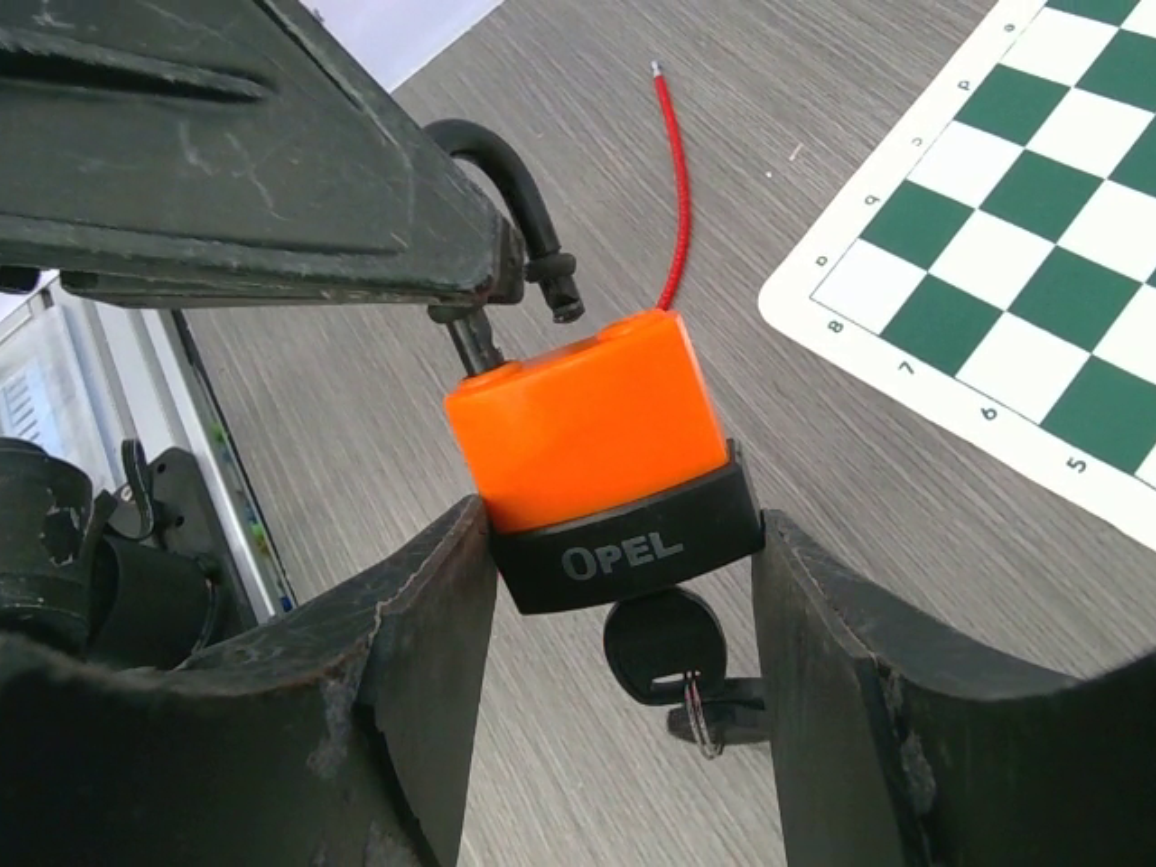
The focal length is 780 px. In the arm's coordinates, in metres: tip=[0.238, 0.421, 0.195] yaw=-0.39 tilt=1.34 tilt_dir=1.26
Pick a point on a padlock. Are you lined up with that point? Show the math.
Padlock: pixel (602, 459)
Going straight down, the gripper lands at: (625, 524)
Offset right in the image ≈ 0.006 m, after correcting for the viewing angle (in raw pixels, the point is left of the landing spot)
Offset up in the image ≈ 0.002 m
Image right, in the arm's axes = (cos(yaw), sin(yaw)) = (cos(-0.39), sin(-0.39)) = (0.925, -0.380)
Image up, in the arm's axes = (-sin(yaw), cos(yaw)) = (0.380, 0.925)
Move = offset right × image right + offset up × image up = 0.006 × (0.925, -0.380) + 0.002 × (0.380, 0.925) = (0.006, 0.000) m
New position = tip + move = (0.238, 0.421) + (0.006, 0.000) = (0.244, 0.421) m
Distance to move = √(0.006² + 0.000²) = 0.006 m
Lined up (within 0.02 m)? 0.006 < 0.02, so yes
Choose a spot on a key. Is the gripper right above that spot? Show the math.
Key: pixel (667, 645)
Going straight down, the gripper lands at: (625, 524)
Offset right in the image ≈ 0.007 m
Offset up in the image ≈ -0.023 m
Image right, in the arm's axes = (cos(yaw), sin(yaw)) = (cos(-0.39), sin(-0.39)) = (0.925, -0.380)
Image up, in the arm's axes = (-sin(yaw), cos(yaw)) = (0.380, 0.925)
Move = offset right × image right + offset up × image up = 0.007 × (0.925, -0.380) + (-0.023) × (0.380, 0.925) = (-0.002, -0.024) m
New position = tip + move = (0.238, 0.421) + (-0.002, -0.024) = (0.236, 0.397) m
Distance to move = √((-0.002)² + (-0.024)²) = 0.024 m
Lined up (within 0.02 m)? 0.024 ≥ 0.02, so no
